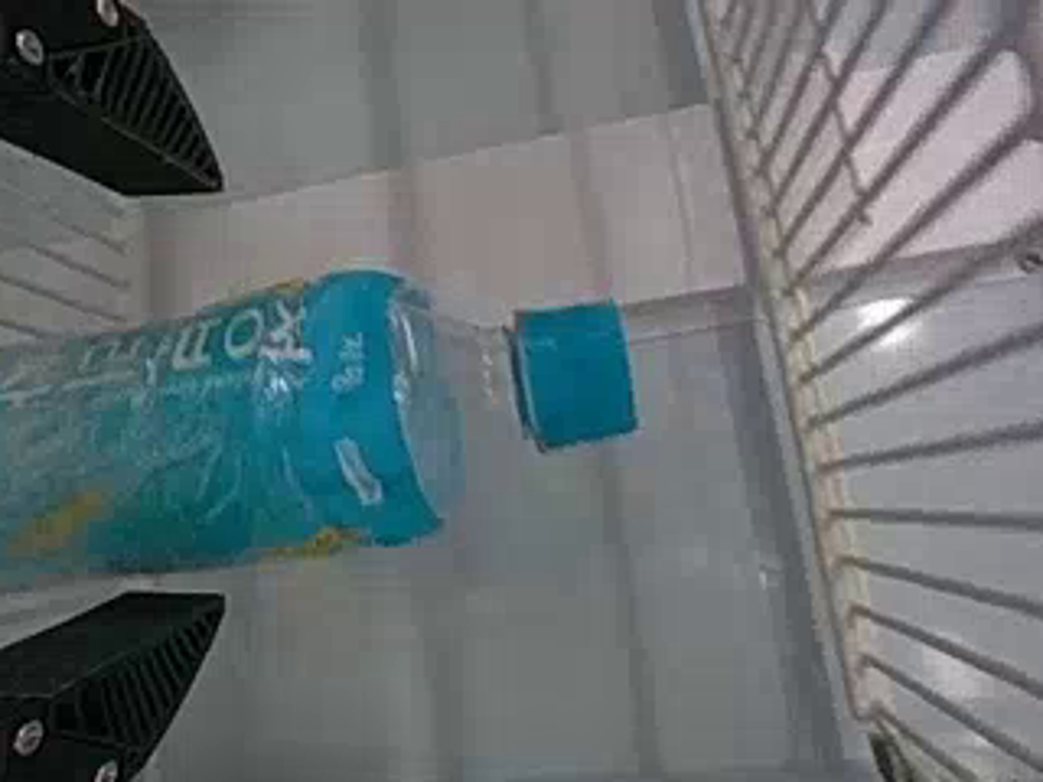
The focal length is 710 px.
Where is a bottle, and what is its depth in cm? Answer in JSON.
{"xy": [242, 431], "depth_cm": 13.7}
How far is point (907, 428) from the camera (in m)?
0.279
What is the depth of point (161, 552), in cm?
15.1
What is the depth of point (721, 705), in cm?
28.1
